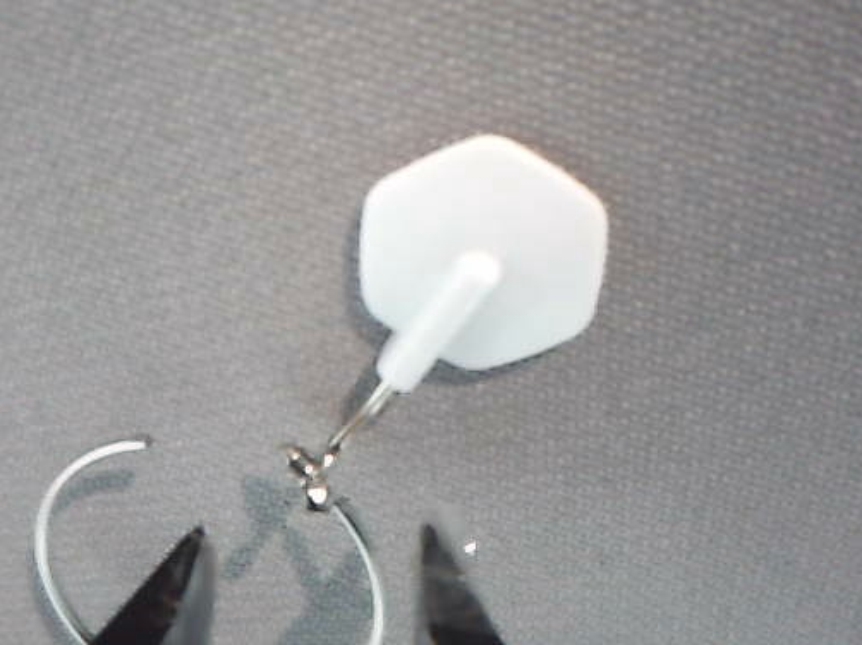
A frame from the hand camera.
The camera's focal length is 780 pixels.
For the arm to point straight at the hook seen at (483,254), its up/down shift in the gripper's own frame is 2.9cm up.
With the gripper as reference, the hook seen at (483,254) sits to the right.
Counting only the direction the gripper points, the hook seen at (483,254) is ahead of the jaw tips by 1.8cm.
